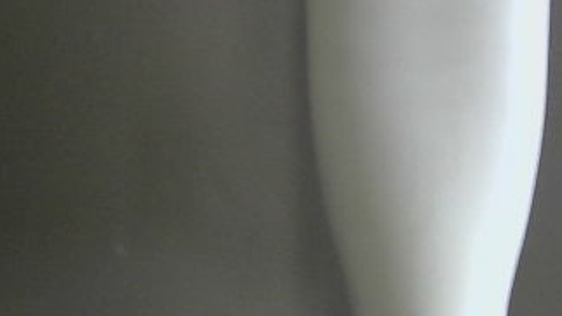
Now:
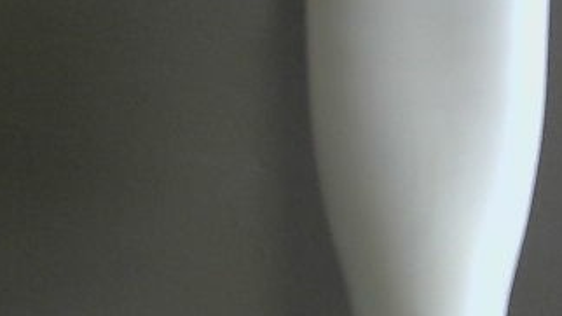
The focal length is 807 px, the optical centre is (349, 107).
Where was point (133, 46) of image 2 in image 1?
out of view
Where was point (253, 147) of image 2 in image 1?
out of view
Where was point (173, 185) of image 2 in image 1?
out of view
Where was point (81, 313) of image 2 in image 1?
out of view
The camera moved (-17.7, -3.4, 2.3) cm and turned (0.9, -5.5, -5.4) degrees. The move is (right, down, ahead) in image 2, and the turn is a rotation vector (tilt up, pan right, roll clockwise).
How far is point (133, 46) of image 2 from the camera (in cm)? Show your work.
Same point in image 1: out of view, so can't triangulate
Estimated depth: about 24.5 cm
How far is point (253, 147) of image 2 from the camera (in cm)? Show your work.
Same point in image 1: out of view, so can't triangulate
Estimated depth: about 23.9 cm
